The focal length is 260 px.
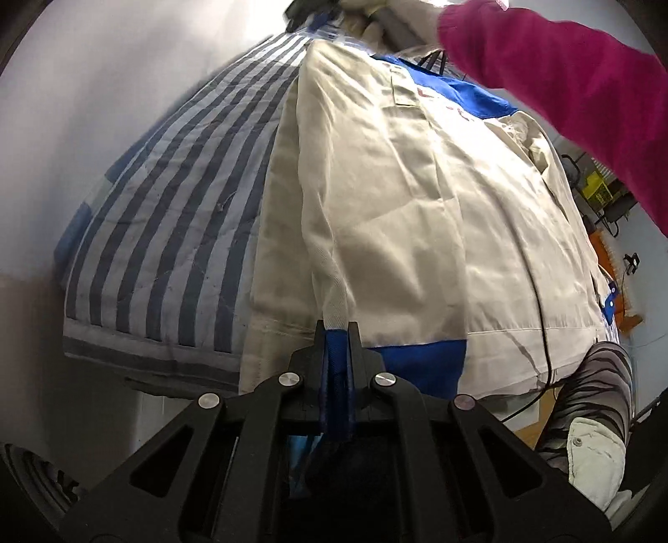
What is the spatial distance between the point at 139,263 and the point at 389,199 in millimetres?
175

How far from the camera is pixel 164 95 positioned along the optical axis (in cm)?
18.5

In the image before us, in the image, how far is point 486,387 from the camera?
0.16 meters

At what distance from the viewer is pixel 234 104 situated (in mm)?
226

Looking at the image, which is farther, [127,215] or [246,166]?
[246,166]

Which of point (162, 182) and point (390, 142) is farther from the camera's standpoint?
point (390, 142)

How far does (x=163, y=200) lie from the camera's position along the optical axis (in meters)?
0.15

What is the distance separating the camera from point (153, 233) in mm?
138

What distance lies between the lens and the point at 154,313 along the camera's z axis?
120 mm

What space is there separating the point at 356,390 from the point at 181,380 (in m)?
0.12

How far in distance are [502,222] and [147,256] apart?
0.36 meters

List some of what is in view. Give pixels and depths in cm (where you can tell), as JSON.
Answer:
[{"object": "large cream jacket", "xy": [416, 217], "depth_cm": 18.7}, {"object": "pink sleeve", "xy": [563, 82]}, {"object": "striped bed cover", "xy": [167, 217], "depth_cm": 14.7}, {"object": "black cable", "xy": [545, 339]}]

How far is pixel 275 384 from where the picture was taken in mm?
71

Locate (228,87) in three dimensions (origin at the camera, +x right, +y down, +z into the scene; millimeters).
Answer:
(-127, -217, 239)

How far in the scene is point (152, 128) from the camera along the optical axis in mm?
190

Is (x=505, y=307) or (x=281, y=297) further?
(x=505, y=307)

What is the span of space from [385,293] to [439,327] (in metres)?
0.04

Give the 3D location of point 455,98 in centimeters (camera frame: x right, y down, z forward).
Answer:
(30.7, -42.7, 50.3)
